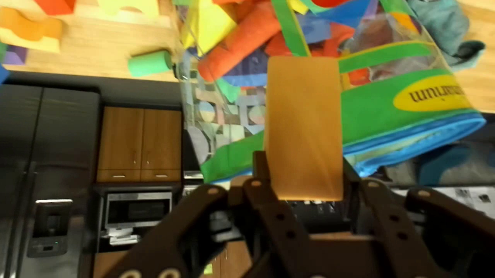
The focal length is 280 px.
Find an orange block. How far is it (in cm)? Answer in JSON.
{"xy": [304, 127], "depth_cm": 14.7}
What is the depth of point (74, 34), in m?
0.460
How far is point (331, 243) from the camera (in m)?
0.092
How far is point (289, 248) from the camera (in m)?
0.080
